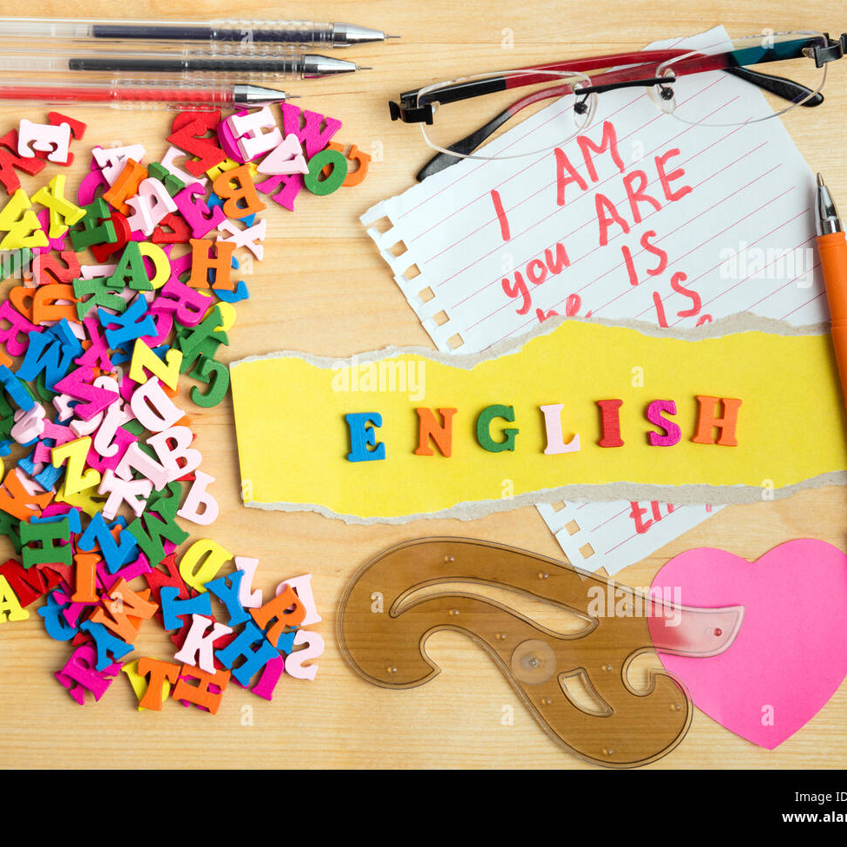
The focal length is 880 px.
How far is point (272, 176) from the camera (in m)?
0.270
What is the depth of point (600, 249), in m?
0.271
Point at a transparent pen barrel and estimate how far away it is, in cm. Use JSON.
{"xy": [131, 63], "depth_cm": 26.1}
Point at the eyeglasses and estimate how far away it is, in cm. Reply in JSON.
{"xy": [582, 86], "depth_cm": 26.3}
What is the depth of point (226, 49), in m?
0.265
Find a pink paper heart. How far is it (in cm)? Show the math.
Pixel: (771, 633)
Opposite edges: (739, 735), (803, 539)
Size in the image = √((803 - 739)² + (735 - 539)²) = 206 px
Actual size ≈ 6.4 cm
Distance from the camera = focal length × actual size / size in the image = 880 × 6.4 / 206 = 27.3 cm
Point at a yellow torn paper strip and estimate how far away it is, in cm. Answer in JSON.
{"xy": [528, 379], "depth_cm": 27.0}
